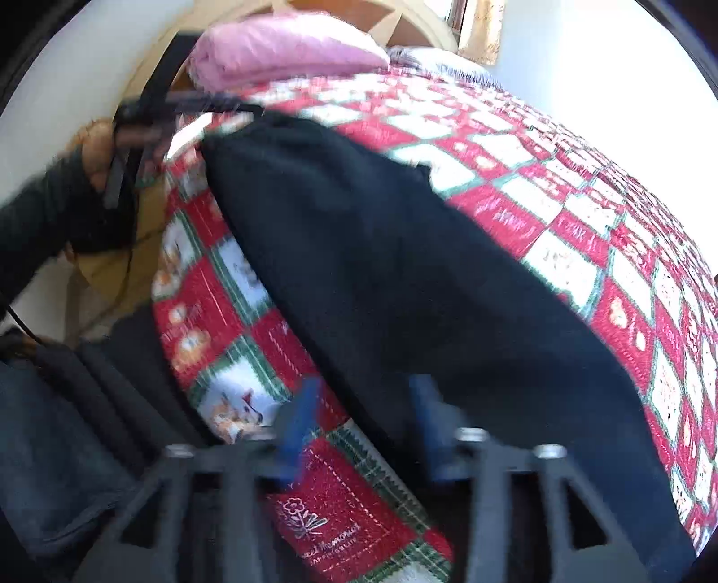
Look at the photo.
Compute the depth of the spot at [349, 73] in camera coordinates. Report lengths in cm. No need to be exact.

50 cm

How far back from the lens is the spot at [250, 232]? Report lengths in cm. No need to be exact.

17 cm

What is the depth value of the spot at [195, 460]? Report lengths in cm. No need to be exact.

6 cm

Tell me the distance from the camera to the spot at [236, 295]. Report lengths in cm. No need to be exact.

15 cm

From where this photo was taken, how far away is the spot at [160, 383]? Report lengths in cm. No need to be exact.

12 cm

What is the depth value of the spot at [531, 409]? Report lengths in cm. No need to be exact.

11 cm

What is the depth value of the spot at [334, 302]? Report lengths in cm. No need to be exact.

15 cm

